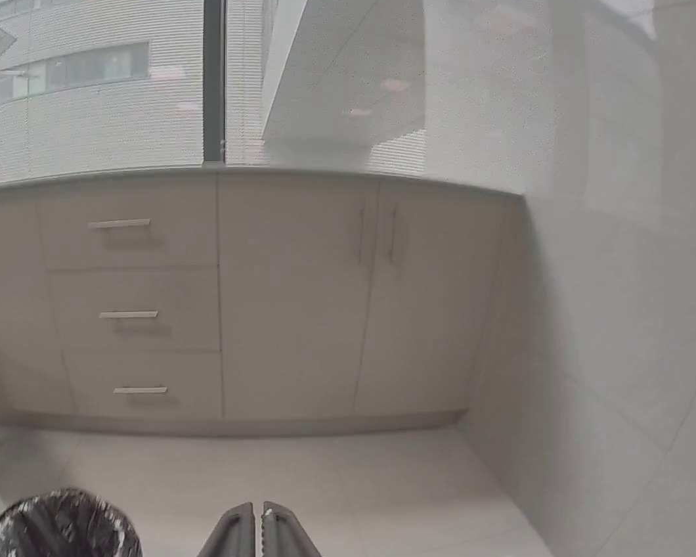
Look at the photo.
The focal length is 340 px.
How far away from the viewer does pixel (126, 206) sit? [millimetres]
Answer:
658 mm
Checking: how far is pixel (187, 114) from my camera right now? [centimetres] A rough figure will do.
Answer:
110 cm
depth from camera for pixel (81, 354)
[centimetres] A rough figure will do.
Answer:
70 cm
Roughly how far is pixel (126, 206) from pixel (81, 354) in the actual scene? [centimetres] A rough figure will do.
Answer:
42 cm
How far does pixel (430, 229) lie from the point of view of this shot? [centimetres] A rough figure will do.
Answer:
89 cm
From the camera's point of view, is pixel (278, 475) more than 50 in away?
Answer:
No
